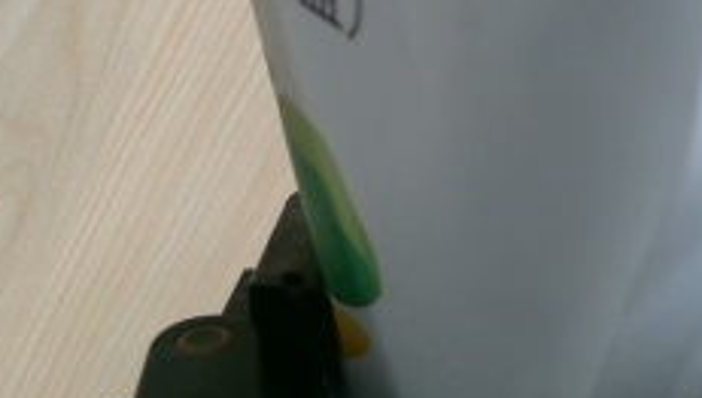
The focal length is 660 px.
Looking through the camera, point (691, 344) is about 6 centimetres away.
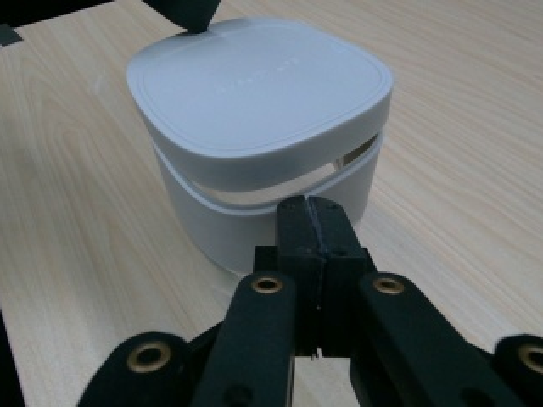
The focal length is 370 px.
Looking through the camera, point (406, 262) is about 21 centimetres away.
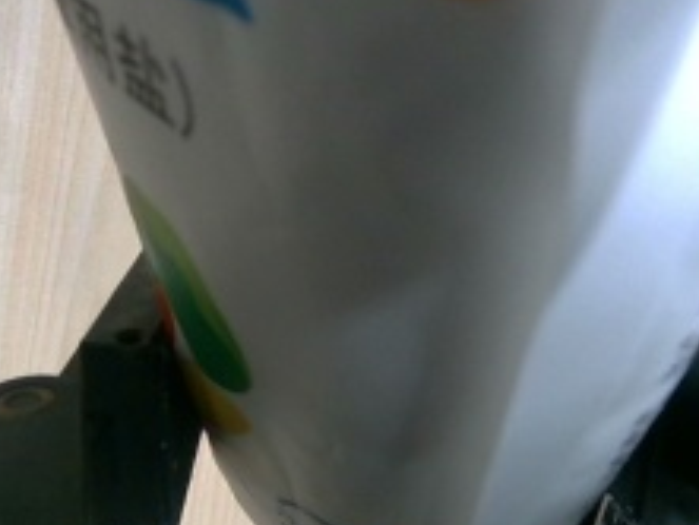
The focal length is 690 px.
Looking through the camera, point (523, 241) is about 5 centimetres away.
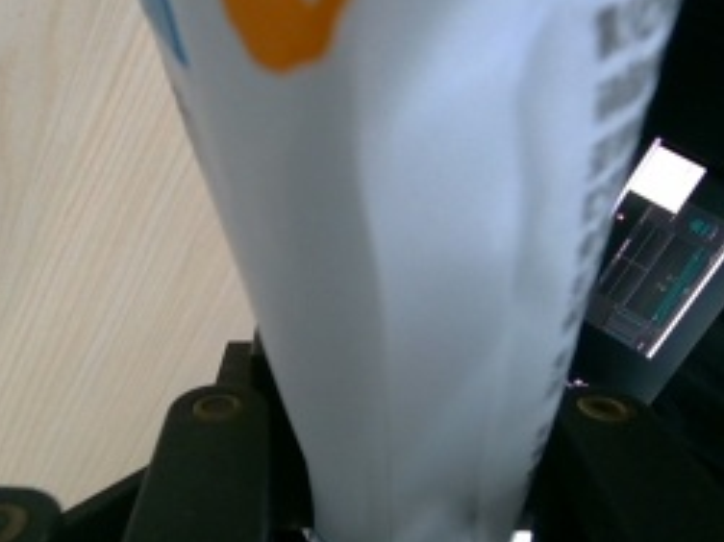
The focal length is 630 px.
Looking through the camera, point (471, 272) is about 5 centimetres away.
